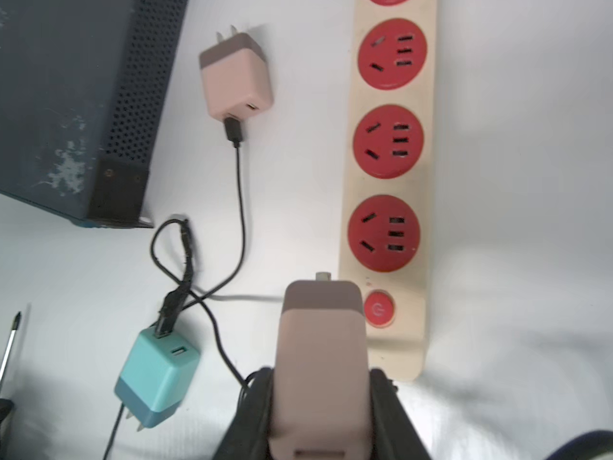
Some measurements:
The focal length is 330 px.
The horizontal direction the power strip at (x=389, y=136) must move in the image to reach the pink adapter at (x=235, y=69) is left.
In the photo, the power strip at (x=389, y=136) appears, relative to the teal adapter at (x=155, y=379), more to the right.
The answer for where the teal adapter at (x=155, y=379) is vertically in the image relative to the pink adapter at (x=235, y=69) is down.
Vertical direction in the photo, the teal adapter at (x=155, y=379) to the power strip at (x=389, y=136): up.
